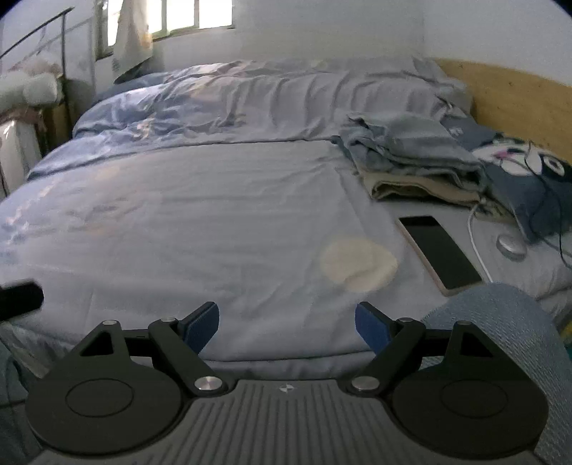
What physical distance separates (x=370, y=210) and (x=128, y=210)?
1.529 feet

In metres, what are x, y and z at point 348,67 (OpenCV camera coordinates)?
(0.316, -0.877, 1.105)

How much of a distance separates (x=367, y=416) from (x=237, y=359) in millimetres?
228

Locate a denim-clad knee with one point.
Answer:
(500, 310)

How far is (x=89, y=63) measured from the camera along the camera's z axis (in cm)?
105.9

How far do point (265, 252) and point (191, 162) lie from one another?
0.437m

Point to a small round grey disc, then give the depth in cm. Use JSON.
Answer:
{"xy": [511, 245], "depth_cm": 37.6}

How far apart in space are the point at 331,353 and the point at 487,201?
524mm

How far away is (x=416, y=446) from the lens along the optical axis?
0.034 m

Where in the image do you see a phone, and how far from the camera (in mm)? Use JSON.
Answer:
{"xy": [438, 250], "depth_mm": 370}

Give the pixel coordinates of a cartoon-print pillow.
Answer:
(529, 171)

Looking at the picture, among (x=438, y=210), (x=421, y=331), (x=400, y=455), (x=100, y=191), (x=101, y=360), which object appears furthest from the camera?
(x=100, y=191)

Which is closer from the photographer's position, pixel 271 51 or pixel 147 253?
pixel 147 253

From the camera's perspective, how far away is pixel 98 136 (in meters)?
0.888

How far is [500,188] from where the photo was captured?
44.5 centimetres

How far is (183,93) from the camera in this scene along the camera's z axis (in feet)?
3.050

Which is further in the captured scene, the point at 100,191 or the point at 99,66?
the point at 99,66

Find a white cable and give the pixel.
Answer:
[474, 247]

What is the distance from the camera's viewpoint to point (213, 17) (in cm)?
111.8

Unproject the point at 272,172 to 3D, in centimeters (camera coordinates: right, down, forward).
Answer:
(-3.1, -16.4, 61.0)

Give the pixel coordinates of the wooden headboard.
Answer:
(511,97)

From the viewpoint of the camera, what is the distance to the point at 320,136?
2.747ft

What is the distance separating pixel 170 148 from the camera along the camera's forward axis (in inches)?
30.28
